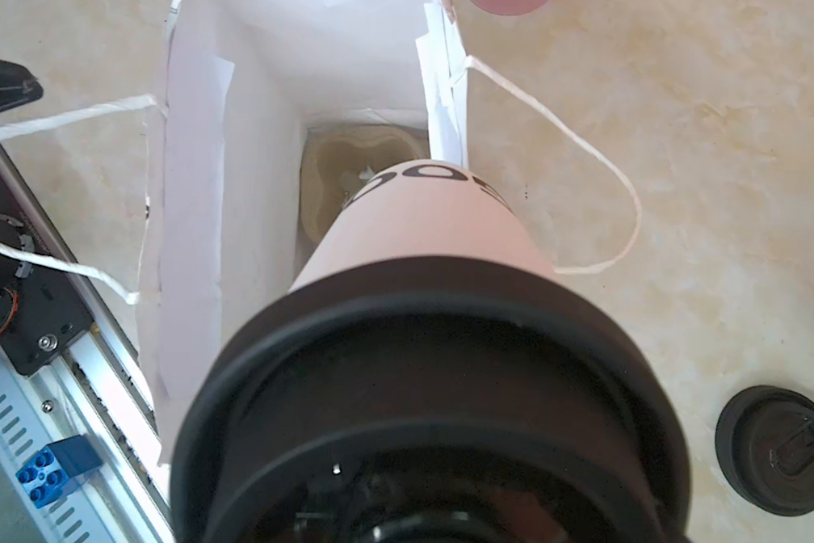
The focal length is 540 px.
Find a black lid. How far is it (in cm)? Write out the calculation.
Pixel: (774, 438)
Edge pixels: (751, 502), (804, 396)
Span in pixels = √((804 − 751)² + (502 − 396)²) = 119 px
Physical span ≈ 8.7 cm
Depth = focal length × physical span ÷ span in pixels = 540 × 8.7 ÷ 119 = 39.5 cm
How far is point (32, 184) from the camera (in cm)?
50.0
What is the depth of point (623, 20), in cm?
51.3
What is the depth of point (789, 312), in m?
0.460
